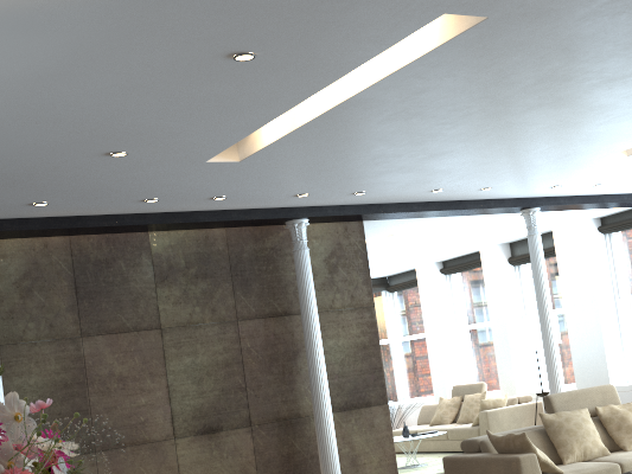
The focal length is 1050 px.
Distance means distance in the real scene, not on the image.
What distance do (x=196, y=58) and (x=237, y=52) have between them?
20 cm

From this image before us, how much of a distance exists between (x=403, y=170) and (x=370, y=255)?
20.9 feet

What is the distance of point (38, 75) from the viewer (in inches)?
206

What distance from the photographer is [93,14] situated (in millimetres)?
4524

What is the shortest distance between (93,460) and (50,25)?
5.46 m

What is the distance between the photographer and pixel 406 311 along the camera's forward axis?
1893cm

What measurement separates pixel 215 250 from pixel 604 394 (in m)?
3.84

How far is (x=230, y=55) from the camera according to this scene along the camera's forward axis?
5.26 meters

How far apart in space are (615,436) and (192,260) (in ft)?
13.7

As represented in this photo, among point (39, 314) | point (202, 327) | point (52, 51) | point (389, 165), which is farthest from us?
point (202, 327)

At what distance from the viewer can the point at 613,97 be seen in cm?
718

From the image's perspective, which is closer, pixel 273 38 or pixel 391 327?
pixel 273 38

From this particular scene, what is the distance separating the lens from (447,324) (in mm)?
17550

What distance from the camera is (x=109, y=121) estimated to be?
6226 millimetres

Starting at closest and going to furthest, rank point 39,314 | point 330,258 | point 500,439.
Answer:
point 500,439 → point 39,314 → point 330,258

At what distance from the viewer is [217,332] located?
9941 millimetres

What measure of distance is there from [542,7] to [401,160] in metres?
3.44

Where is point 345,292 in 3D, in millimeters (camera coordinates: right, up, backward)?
(303, -560, -10661)

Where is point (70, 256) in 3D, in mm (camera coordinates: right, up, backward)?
(-2134, -177, -9440)

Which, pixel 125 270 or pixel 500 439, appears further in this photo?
pixel 125 270

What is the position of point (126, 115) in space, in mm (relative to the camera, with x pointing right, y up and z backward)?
(-1069, 686, -6140)

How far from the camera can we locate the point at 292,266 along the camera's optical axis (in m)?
10.4

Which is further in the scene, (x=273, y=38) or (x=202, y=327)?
(x=202, y=327)
